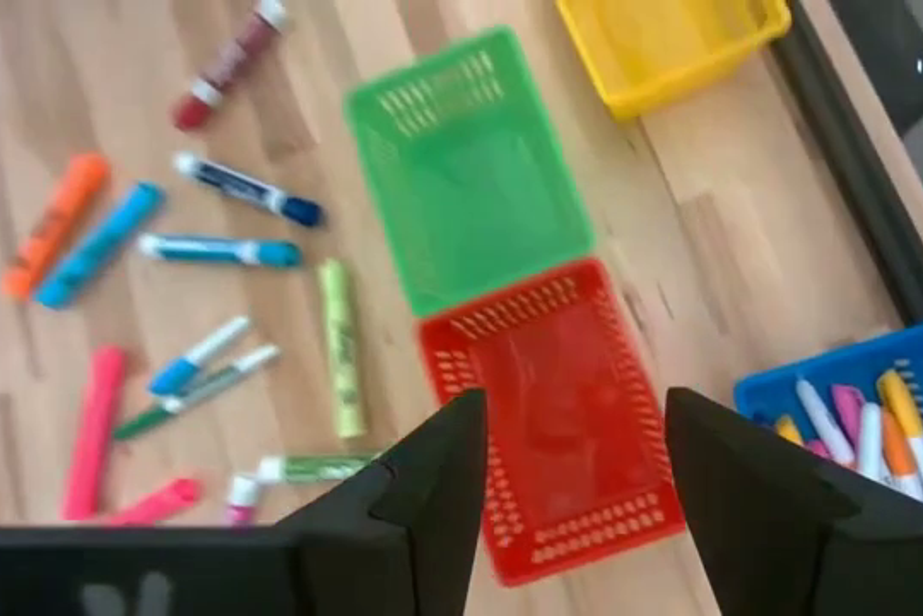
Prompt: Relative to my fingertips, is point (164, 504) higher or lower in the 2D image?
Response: In the 2D image, point (164, 504) appears lower than the fingertips.

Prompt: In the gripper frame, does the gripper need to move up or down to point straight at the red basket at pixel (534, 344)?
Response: For pointing at the red basket at pixel (534, 344), the required vertical shift in the end effector's frame is down.

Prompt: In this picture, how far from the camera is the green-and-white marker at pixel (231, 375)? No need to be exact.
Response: The green-and-white marker at pixel (231, 375) sits about 39 cm away.

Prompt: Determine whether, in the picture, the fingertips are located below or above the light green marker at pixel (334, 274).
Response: The fingertips appear below the light green marker at pixel (334, 274) in the picture.

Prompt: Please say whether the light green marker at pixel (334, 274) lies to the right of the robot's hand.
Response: no

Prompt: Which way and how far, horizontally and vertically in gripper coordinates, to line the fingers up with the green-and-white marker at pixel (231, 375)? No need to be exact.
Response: The in-plane displacement from the gripper axis to the green-and-white marker at pixel (231, 375) amounts to 22 cm to the left and 12 cm down.

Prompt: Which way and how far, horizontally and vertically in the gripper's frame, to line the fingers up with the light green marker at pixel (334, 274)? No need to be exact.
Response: The sideways and vertical offset from the gripper's axis to the light green marker at pixel (334, 274) is 14 cm to the left and 5 cm down.

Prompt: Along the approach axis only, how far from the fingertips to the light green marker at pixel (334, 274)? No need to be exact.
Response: About 26 cm, forward only.

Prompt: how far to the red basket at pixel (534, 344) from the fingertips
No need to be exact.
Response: It measures 25 cm.

